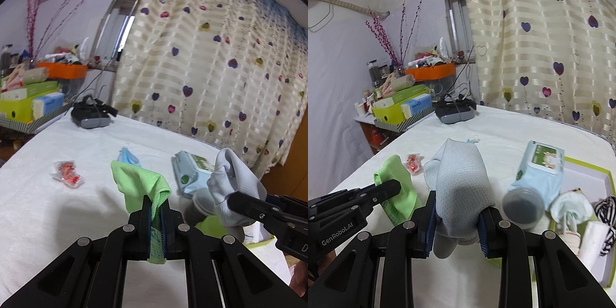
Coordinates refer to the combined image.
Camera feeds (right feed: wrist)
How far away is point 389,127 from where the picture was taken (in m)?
0.616

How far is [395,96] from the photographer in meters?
0.601

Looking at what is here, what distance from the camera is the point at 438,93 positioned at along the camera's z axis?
0.854 metres

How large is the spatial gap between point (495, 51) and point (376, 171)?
67.1 cm

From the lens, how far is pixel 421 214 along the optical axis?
8.9 centimetres

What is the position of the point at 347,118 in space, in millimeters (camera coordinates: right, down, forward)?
(-867, -274, 902)

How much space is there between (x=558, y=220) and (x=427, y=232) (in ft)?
0.695

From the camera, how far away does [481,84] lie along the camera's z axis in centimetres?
66.8

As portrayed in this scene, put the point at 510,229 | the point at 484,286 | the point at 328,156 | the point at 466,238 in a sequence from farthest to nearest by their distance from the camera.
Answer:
the point at 328,156
the point at 484,286
the point at 466,238
the point at 510,229

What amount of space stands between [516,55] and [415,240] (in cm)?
74.7

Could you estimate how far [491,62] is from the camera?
0.599 metres

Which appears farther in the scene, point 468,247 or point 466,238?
point 468,247

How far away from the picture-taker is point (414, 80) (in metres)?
0.736

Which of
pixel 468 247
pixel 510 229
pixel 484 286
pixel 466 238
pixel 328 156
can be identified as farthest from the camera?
pixel 328 156

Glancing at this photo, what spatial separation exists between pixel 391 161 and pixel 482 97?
0.627 metres

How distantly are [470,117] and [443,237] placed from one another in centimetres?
51.5

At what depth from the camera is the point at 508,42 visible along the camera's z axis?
0.538 meters

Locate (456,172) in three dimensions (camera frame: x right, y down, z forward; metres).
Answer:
(-0.003, 0.013, 0.108)

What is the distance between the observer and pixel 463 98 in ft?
1.888

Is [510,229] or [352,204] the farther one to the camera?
[352,204]

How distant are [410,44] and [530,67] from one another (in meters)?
0.796

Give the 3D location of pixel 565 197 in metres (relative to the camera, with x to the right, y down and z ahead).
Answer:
(0.160, 0.065, 0.188)

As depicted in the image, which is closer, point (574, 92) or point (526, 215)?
point (526, 215)
